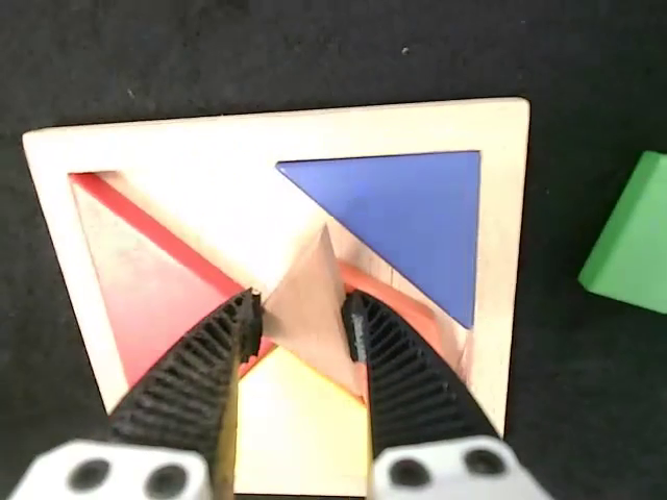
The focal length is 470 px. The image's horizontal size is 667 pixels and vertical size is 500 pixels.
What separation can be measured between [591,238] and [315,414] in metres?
0.095

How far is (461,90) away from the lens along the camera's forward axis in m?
0.110

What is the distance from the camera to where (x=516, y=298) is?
131 mm

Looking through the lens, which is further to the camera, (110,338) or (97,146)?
(110,338)

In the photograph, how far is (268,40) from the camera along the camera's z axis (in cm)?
10.8

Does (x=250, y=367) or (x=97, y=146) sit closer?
(x=97, y=146)

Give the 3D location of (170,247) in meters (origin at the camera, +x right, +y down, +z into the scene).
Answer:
(-0.049, -0.001, 0.131)

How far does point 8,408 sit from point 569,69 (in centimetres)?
19.6

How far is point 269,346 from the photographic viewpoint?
0.139 m

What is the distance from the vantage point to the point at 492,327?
0.432 ft

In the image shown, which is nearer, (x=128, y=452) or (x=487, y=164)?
(x=128, y=452)

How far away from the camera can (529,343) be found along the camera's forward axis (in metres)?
0.135

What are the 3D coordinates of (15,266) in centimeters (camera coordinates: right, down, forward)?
(-9.5, 0.5, 13.6)

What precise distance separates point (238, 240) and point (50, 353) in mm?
73

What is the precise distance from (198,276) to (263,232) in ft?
0.072

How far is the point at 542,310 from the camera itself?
13.1 cm

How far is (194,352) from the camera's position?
103 millimetres

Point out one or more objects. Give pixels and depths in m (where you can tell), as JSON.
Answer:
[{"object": "pale tan triangle", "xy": [304, 297]}, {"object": "square wooden tray", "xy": [282, 119], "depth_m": 0.114}, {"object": "red triangle", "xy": [147, 282], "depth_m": 0.134}, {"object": "blue triangle", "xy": [412, 214], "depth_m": 0.121}, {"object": "yellow triangle", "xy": [293, 427], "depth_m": 0.150}]
